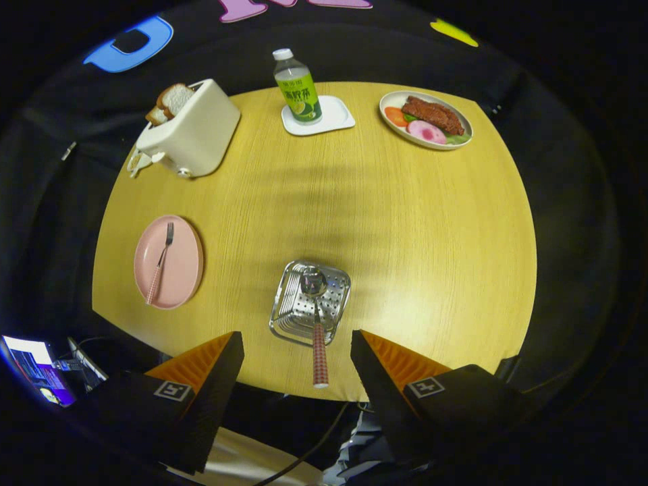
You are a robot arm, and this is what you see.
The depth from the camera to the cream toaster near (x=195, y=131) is 29.9 cm.
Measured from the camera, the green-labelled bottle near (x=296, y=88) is 27.9 cm away.
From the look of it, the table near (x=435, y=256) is 31.7 cm from the camera.
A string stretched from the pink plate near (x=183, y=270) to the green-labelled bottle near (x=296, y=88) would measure 43.1 cm.
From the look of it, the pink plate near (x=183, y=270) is 35.9 cm from the camera.
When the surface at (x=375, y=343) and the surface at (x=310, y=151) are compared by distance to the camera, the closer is the surface at (x=375, y=343).
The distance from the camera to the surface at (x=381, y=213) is 34.4 cm.
